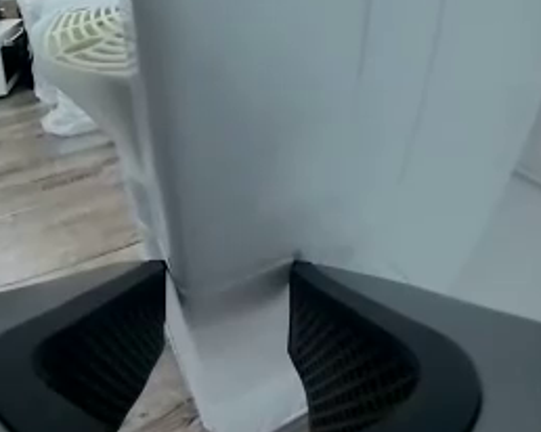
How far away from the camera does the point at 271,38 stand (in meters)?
0.062

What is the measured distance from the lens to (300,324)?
106 mm

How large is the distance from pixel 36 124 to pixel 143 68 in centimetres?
109.5

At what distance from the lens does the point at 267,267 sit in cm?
10.8

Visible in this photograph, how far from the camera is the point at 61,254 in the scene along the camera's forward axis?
53.4 cm

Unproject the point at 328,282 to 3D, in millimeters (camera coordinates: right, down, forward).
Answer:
(16, 19, 94)

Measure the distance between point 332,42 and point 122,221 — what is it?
2.049 feet

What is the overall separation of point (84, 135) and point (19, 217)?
344 mm

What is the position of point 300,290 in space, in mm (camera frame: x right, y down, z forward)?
(9, 23, 102)

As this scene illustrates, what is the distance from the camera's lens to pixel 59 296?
71 millimetres

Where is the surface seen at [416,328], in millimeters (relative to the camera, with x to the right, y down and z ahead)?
(32, 26, 70)

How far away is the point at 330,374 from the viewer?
0.094 metres

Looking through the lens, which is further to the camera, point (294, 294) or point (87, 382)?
point (294, 294)

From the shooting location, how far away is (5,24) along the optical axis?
91.0cm

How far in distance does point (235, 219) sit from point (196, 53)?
0.051m

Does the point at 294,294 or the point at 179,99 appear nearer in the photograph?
the point at 179,99

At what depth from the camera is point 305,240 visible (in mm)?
110

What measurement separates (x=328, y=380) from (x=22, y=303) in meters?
0.084

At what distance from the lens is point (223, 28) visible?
5.5 centimetres

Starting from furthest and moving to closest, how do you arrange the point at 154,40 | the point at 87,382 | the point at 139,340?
the point at 139,340 > the point at 87,382 > the point at 154,40

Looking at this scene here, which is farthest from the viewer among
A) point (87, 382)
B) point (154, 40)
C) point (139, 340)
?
point (139, 340)

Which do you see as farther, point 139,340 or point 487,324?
point 139,340
